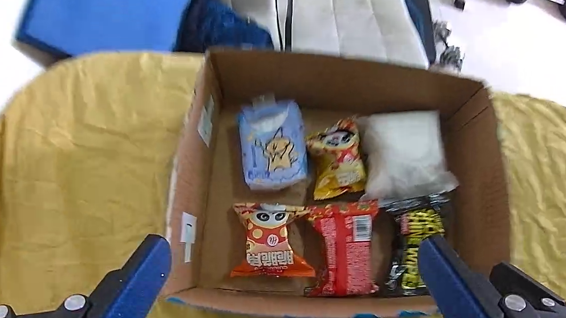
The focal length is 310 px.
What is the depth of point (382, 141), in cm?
33.0
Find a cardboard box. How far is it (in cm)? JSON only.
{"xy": [479, 168], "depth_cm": 31.8}
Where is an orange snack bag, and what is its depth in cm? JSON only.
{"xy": [270, 242], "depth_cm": 28.3}
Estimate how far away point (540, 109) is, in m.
0.436
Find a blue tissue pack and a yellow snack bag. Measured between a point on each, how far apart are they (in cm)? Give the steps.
Blue tissue pack: at (272, 153), depth ~ 33.5 cm
Yellow snack bag: at (337, 159), depth ~ 33.1 cm
Offset in the image plane ~ 7.1 cm
Depth offset = 33.5 - 33.1 = 0.4 cm
Distance = sqrt(offset in the image plane**2 + depth offset**2) = sqrt(7.1**2 + 0.4**2) = 7.1 cm
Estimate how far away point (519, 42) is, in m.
1.474
